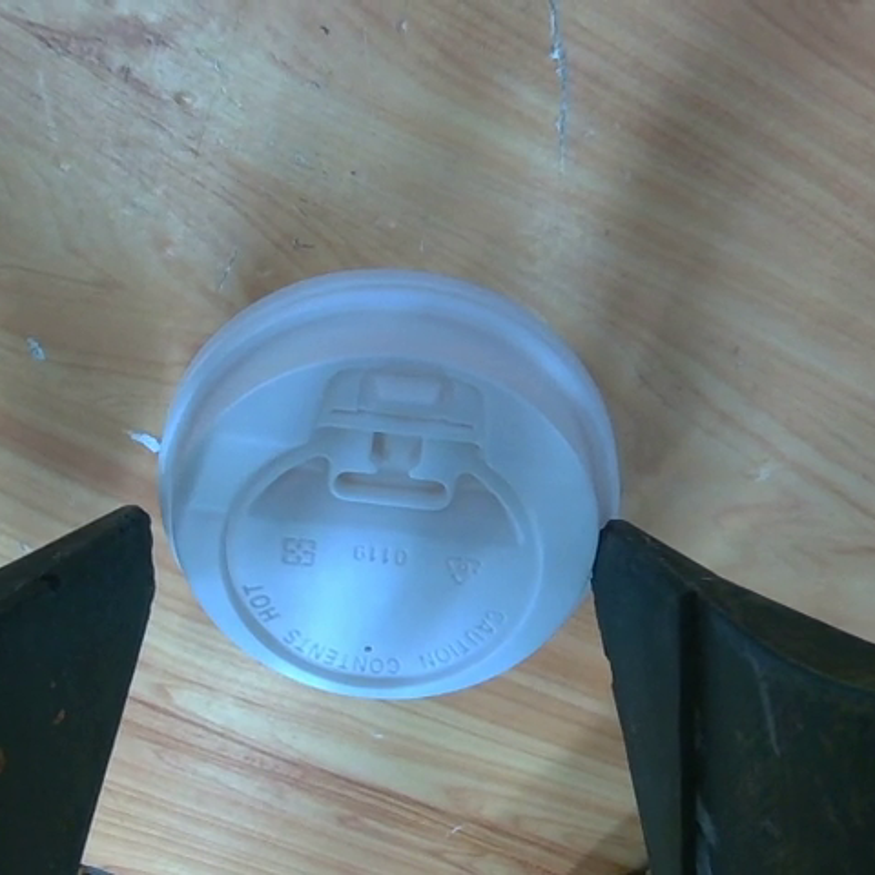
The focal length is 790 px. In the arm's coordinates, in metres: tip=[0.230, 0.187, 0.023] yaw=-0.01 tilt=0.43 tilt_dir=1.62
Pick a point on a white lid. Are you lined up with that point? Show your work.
White lid: pixel (391, 460)
Spot straight below the gripper: (371, 527)
Gap right in the image ≈ 0.005 m
Gap up in the image ≈ 0.021 m
Image right, in the arm's axes = (cos(yaw), sin(yaw)) = (cos(-0.01), sin(-0.01)) = (1.000, -0.010)
Image up, in the arm's axes = (-sin(yaw), cos(yaw)) = (0.010, 1.000)
Move = gap right × image right + gap up × image up = 0.005 × (1.000, -0.010) + 0.021 × (0.010, 1.000) = (0.005, 0.021) m
New position = tip + move = (0.230, 0.187) + (0.005, 0.021) = (0.235, 0.208) m
Length of the move = √(0.005² + 0.021²) = 0.022 m
Lined up (within 0.02 m)? 0.022 ≥ 0.02, so no
